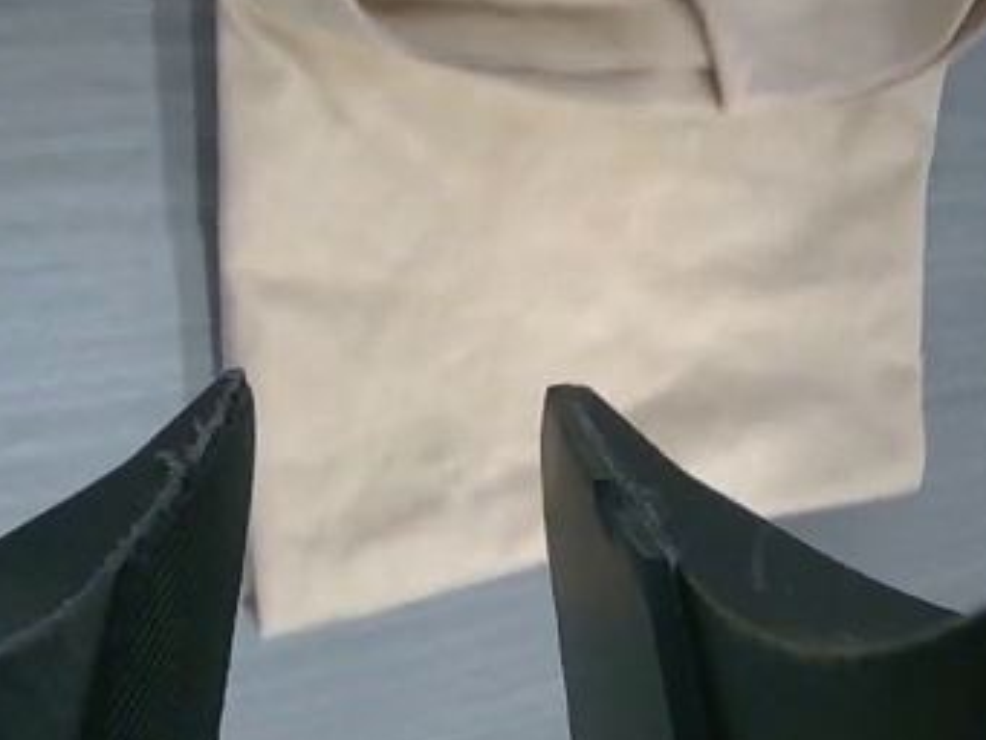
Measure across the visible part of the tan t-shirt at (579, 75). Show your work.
Real span ≈ 19.6 cm
Edges: (221, 94), (951, 56)
Apparent span = sqrt((951 - 221)^2 + (94 - 56)^2) = 731 px
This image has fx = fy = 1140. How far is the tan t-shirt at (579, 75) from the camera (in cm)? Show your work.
Depth = focal length * real span / apparent span = 1140 * 19.6 / 731 = 30.6 cm
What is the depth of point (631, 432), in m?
0.117
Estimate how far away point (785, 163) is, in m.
0.347
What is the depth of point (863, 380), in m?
0.362
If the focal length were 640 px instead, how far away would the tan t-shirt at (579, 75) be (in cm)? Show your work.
Depth = focal length * real span / apparent span = 640 * 19.6 / 731 = 17.2 cm
